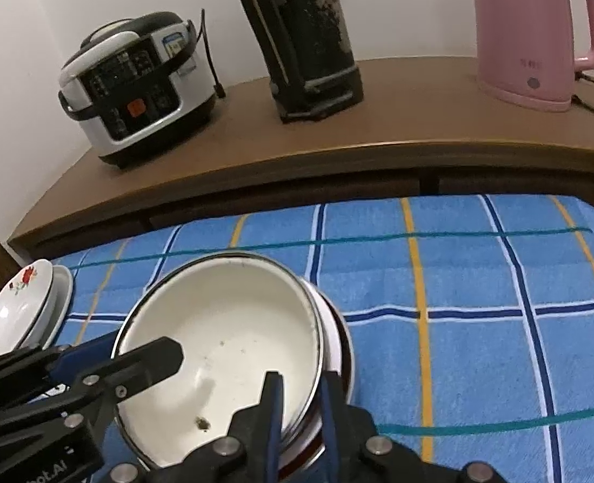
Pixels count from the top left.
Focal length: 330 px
Need depth of the bowl at (219, 351) from the camera. (in millimetres) Leave out the unit.
173
In this picture, how far from the camera is pixel (97, 232), in millimetres? Leave out the unit.
427
Guess how far pixel (346, 287) is from the lens. (in millimetres) Leave out the unit.
238
What's the range from the camera to pixel (444, 145), in millimetres? Leave out the unit.
283
